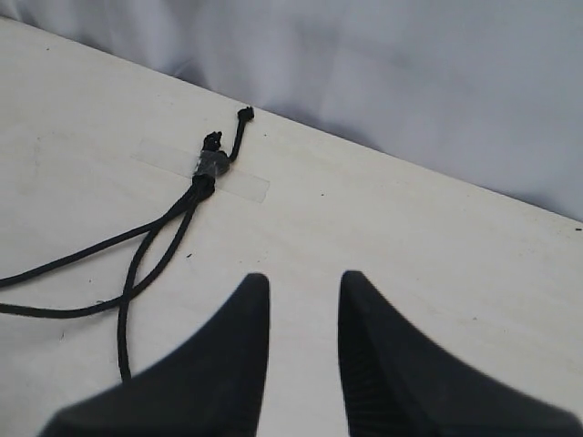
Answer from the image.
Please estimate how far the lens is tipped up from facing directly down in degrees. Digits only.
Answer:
37
